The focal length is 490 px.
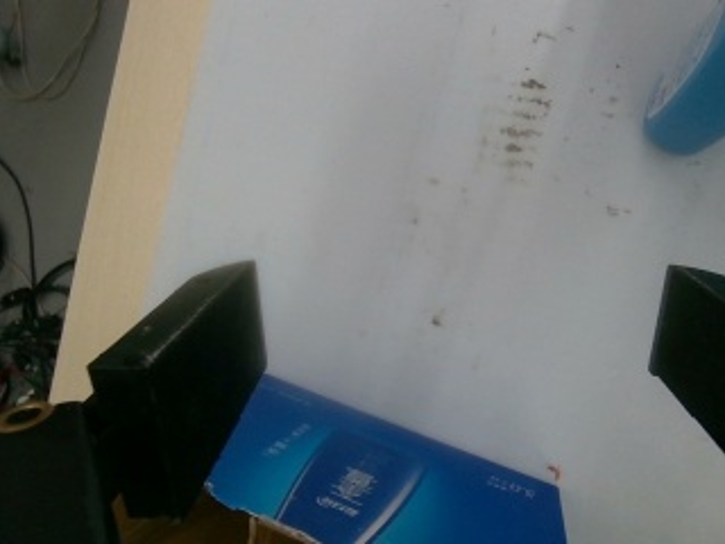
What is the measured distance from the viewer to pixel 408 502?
0.270 meters

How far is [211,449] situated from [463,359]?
287mm

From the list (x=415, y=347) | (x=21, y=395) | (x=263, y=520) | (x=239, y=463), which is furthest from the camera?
(x=21, y=395)

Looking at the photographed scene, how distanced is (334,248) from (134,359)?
1.019 ft

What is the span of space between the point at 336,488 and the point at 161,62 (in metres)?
0.379

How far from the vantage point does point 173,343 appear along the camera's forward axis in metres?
0.074

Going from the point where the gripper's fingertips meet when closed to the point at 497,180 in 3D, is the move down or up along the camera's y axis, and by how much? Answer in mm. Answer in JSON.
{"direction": "up", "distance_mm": 72}

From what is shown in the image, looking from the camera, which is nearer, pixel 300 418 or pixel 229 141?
pixel 300 418

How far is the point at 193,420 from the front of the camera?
0.079 m

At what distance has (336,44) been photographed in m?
0.371

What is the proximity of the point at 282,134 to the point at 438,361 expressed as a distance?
21.0cm

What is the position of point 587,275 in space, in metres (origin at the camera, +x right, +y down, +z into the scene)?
(0.154, 0.002, 0.324)

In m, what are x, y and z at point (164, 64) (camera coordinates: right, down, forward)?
(-0.169, -0.179, 0.439)

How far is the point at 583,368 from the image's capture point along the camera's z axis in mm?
327

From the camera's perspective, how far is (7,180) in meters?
1.333

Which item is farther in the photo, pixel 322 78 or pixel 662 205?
pixel 322 78

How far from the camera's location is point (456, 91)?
34.6 centimetres

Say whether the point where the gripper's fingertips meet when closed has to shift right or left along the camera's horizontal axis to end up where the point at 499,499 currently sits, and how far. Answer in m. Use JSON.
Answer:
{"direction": "right", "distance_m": 0.065}

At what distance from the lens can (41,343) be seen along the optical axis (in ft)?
4.352

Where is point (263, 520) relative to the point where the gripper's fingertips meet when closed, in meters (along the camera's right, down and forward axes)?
(-0.064, 0.104, 0.114)

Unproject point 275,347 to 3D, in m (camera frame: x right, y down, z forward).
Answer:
(-0.068, 0.060, 0.398)

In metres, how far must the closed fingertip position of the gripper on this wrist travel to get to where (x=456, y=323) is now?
0.247

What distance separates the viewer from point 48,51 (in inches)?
50.06

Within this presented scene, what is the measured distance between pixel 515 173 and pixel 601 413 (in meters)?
0.177

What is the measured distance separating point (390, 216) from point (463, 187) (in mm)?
57

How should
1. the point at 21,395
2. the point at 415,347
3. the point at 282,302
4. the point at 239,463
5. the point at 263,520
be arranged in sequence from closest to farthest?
the point at 263,520 < the point at 239,463 < the point at 415,347 < the point at 282,302 < the point at 21,395

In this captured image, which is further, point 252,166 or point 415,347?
point 252,166
